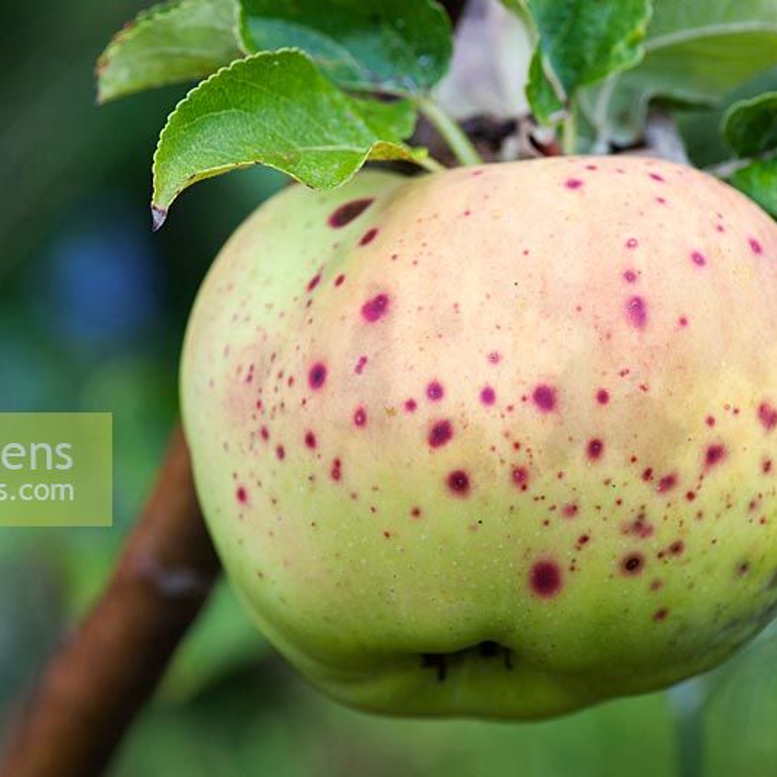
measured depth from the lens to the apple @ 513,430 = 26.0 cm
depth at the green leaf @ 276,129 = 27.1 cm
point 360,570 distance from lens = 27.3 cm
